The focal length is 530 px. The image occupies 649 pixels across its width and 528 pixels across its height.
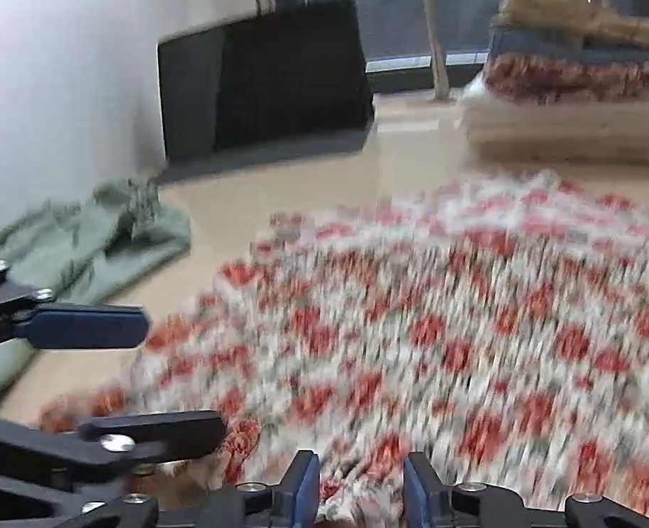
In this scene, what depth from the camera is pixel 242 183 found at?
1.773 ft

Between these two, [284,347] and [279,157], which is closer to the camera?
[284,347]

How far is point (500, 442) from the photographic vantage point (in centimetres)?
16.1

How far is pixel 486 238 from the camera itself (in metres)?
0.30

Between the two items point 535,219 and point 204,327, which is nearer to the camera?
point 204,327

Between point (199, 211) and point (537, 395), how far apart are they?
1.232 feet

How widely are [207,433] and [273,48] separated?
602 mm

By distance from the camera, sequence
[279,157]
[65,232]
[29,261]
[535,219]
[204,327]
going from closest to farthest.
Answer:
[204,327] → [535,219] → [29,261] → [65,232] → [279,157]

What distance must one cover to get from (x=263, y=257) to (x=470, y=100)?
9.68 inches

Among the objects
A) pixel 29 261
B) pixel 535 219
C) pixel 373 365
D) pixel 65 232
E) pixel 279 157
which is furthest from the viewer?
pixel 279 157

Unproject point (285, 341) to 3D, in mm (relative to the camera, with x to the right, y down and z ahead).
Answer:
(-19, 36, 249)

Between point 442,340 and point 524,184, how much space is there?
8.56 inches

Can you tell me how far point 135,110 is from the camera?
718 millimetres

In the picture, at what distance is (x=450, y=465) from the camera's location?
15.8 cm

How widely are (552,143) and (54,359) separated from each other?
1.371 ft

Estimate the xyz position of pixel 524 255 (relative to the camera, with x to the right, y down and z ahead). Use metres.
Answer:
(0.107, -0.006, 0.270)

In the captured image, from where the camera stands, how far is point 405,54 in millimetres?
795

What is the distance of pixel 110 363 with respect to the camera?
271 mm

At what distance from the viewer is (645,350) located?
0.19 metres

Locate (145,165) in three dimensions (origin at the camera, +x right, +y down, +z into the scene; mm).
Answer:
(-265, -151, 744)

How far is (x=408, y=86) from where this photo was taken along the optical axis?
80.7cm

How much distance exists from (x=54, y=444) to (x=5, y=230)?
472mm

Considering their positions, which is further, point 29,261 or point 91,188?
point 91,188
